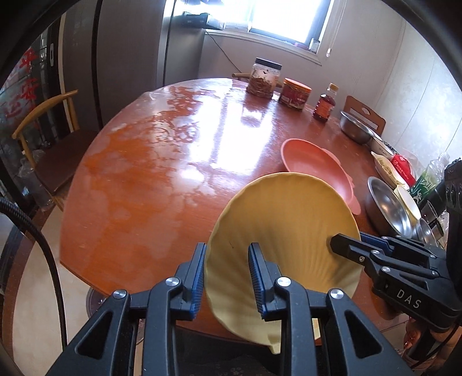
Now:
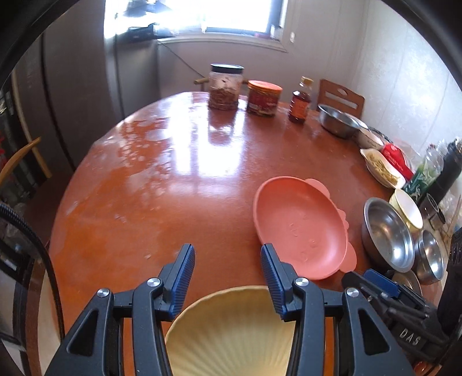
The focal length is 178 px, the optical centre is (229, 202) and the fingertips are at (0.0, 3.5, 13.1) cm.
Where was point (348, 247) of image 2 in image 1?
[353, 198]
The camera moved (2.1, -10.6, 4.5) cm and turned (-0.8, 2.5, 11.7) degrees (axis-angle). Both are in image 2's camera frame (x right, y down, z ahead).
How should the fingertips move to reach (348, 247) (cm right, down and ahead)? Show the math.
Same point in image 1: (353, 198)
Lens distortion: too large to triangulate
Estimated depth ≈ 19.1 cm
Right of the camera ≈ 15.8 cm
Down from the camera ≈ 6.0 cm
Offset = (right, down, depth) - fingertips = (15.8, 6.0, 19.1) - (0.0, 3.5, 13.1) = (15.8, 2.5, 6.0) cm
Between the fingers? no
